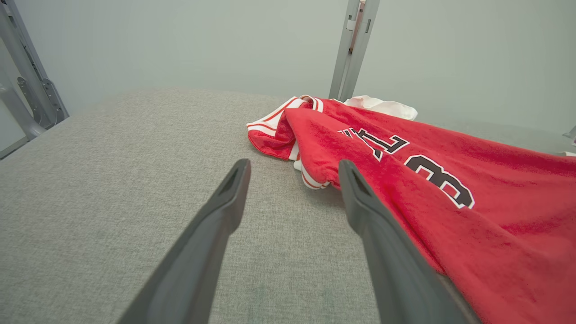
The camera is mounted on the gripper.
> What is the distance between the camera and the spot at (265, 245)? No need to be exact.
7 inches
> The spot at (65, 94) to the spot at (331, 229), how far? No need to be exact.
42 inches
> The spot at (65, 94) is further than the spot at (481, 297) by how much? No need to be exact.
24 inches
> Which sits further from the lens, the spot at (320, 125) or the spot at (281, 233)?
the spot at (320, 125)
